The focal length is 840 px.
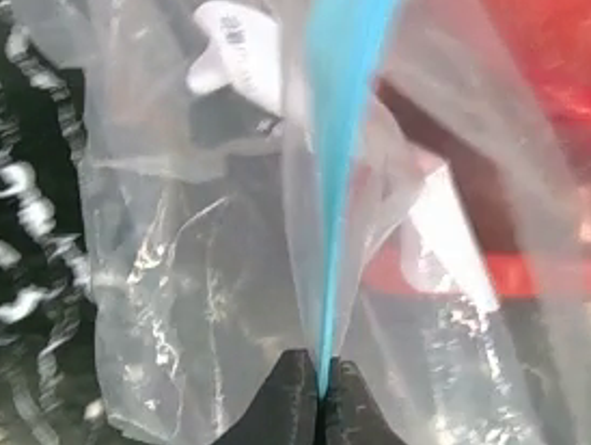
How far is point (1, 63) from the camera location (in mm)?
326

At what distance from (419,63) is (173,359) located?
0.147m

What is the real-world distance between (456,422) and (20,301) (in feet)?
0.563

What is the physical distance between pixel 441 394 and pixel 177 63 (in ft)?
0.535

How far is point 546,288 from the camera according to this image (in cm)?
32.2

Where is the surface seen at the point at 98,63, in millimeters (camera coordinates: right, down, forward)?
(-76, -61, 332)

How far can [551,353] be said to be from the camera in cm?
32.6

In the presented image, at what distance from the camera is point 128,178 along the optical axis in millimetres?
329

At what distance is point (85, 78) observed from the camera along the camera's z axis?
13.00 inches

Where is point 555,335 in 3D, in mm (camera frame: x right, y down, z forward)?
(103, 45, 325)

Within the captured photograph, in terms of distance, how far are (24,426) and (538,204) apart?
0.211m

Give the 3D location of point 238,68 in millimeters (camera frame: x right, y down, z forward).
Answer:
(-22, -59, 329)

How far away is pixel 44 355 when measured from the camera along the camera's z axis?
31.8 centimetres

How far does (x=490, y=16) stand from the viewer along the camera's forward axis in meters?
0.330

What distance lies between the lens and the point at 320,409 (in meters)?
0.120

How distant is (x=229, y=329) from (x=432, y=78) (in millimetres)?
124

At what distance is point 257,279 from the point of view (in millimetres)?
332

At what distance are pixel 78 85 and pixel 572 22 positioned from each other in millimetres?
194
